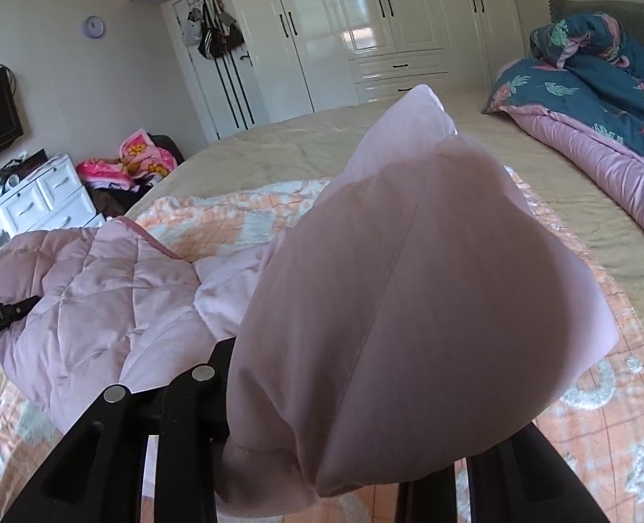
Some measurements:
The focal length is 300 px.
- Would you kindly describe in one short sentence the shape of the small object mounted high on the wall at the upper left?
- It is round.
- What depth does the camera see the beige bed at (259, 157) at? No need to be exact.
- 38 inches
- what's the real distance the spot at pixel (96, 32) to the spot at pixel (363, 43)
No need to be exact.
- 88 inches
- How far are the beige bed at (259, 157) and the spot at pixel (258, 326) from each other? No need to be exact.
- 39 inches
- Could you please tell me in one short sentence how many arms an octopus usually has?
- An octopus usually has eight arms.
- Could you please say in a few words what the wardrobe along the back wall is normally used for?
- Storing clothes and belongings
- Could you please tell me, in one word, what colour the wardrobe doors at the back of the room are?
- White
